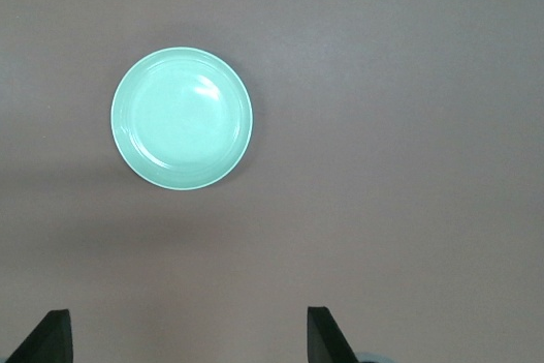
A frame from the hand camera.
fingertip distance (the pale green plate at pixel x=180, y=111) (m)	0.438
